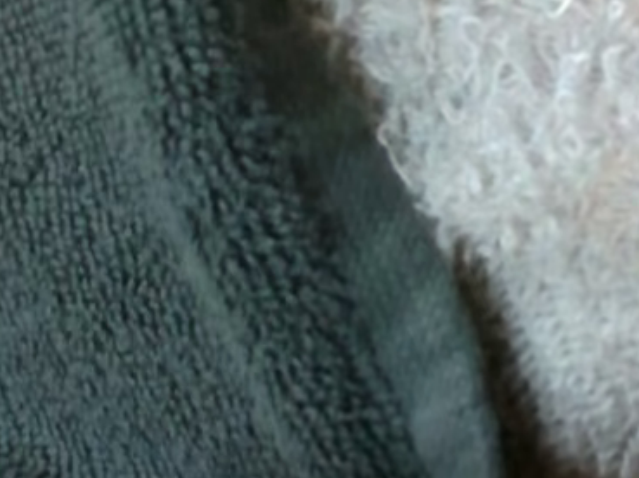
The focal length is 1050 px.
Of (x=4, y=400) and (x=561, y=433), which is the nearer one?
(x=561, y=433)

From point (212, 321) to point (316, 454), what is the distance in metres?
0.022

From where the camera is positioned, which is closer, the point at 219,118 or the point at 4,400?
the point at 219,118

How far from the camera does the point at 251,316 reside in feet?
0.420

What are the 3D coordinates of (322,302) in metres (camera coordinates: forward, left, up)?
(0.126, 0.000, -0.008)

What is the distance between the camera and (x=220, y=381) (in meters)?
0.137

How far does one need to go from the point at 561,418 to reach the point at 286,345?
0.034 meters

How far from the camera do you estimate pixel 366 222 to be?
5.05 inches

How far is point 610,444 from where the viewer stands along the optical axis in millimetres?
113

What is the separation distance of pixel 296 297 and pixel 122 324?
3.0cm

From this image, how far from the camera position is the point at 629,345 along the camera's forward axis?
110 millimetres

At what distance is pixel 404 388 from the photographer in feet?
0.409

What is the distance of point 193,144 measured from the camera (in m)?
0.130

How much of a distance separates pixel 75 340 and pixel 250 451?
3.2cm

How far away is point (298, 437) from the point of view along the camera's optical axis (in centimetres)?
12.8

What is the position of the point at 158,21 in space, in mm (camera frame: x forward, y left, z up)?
(130, 19, 26)

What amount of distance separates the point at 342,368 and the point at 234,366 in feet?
0.051

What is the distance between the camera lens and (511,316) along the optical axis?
0.384 feet

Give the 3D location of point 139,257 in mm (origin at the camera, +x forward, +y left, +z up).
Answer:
(142, 23, -2)

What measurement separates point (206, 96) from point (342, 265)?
0.084 feet
